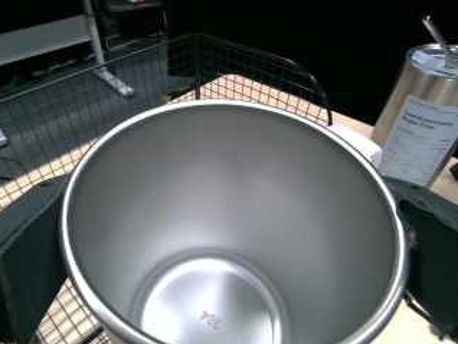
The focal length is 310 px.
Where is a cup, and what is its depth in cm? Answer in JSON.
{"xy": [231, 238], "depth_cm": 13.3}
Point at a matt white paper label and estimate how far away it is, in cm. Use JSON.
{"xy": [427, 136], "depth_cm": 33.0}
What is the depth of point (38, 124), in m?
1.699
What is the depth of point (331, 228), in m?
0.099
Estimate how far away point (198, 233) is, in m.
0.133
